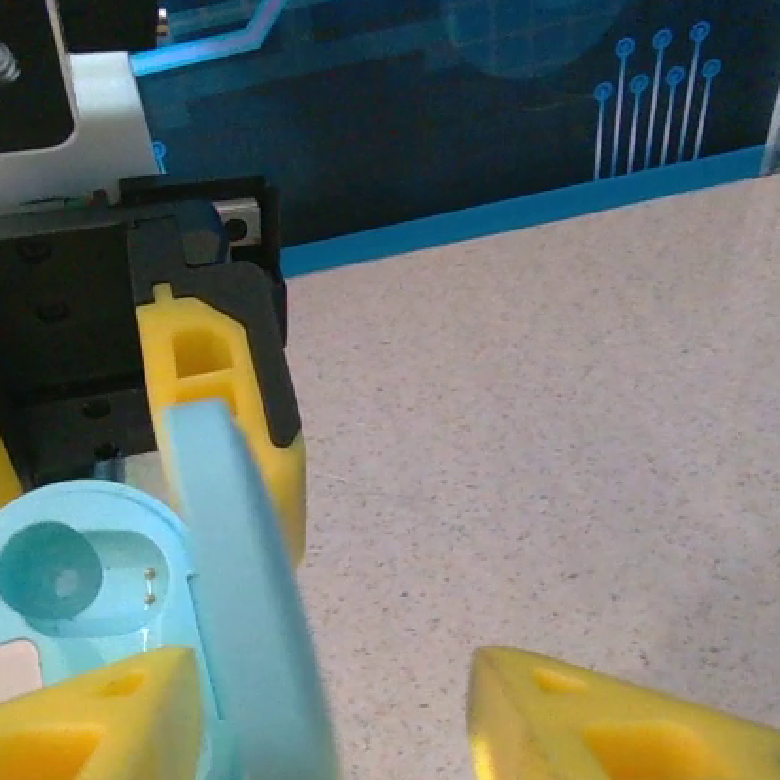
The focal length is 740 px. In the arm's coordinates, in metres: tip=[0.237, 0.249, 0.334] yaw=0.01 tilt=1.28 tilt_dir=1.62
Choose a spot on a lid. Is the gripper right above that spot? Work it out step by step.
Lid: at (255, 650)
Spot straight below the gripper: (334, 684)
Gap right in the image ≈ -0.007 m
Gap up in the image ≈ -0.004 m
Image right, in the arm's axes = (cos(yaw), sin(yaw)) = (cos(0.01), sin(0.01)) = (1.000, 0.010)
Image up, in the arm's axes = (-sin(yaw), cos(yaw)) = (-0.010, 1.000)
Move = gap right × image right + gap up × image up = -0.007 × (1.000, 0.010) + (-0.004) × (-0.010, 1.000) = (-0.007, -0.004) m
New position = tip + move = (0.237, 0.249) + (-0.007, -0.004) = (0.230, 0.245) m
Distance to move = √((-0.007)² + (-0.004)²) = 0.008 m
Lined up (within 0.02 m)? 0.008 < 0.02, so yes
